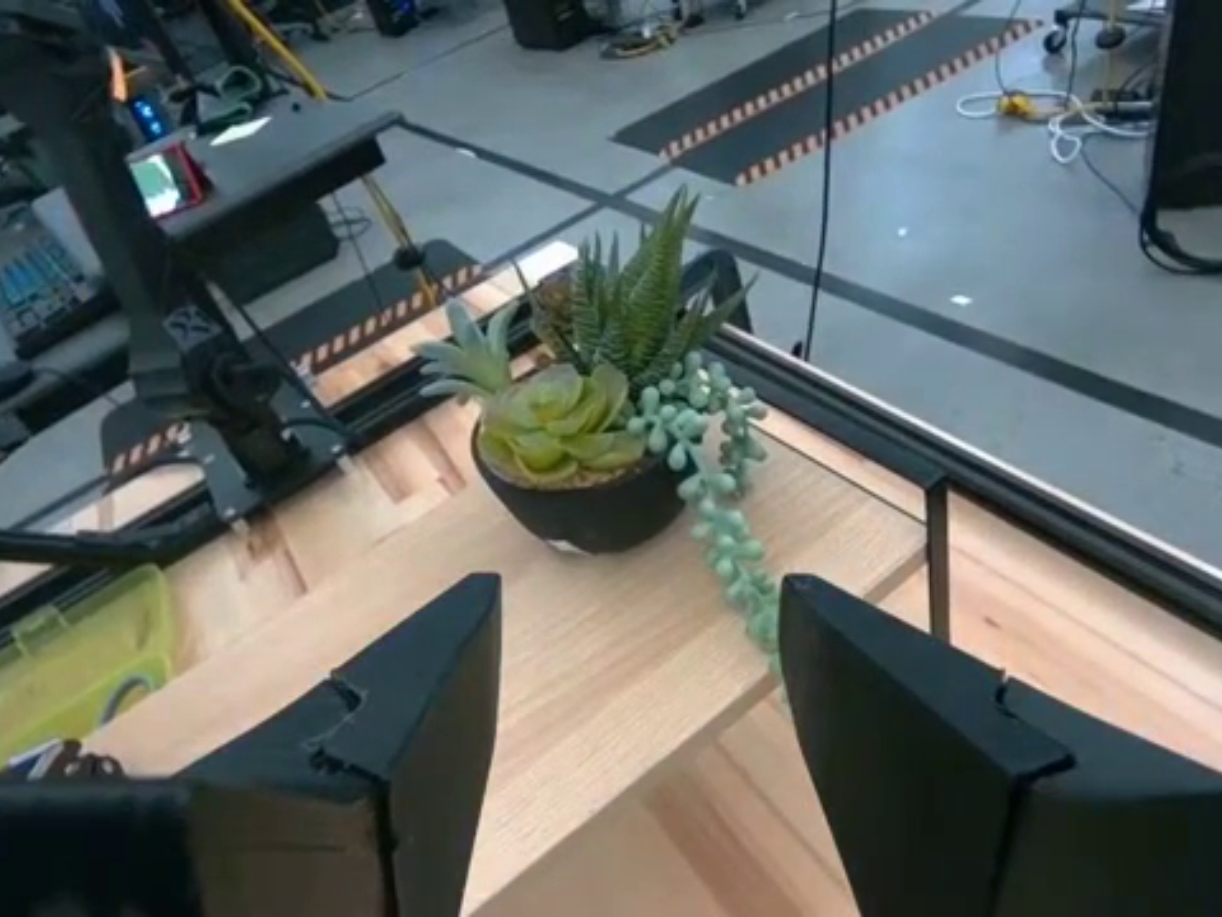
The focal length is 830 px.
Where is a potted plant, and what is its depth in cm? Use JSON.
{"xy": [591, 436], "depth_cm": 33.4}
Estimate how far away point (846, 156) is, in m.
2.947
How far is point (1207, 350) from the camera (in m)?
1.739
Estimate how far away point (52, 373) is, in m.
1.040
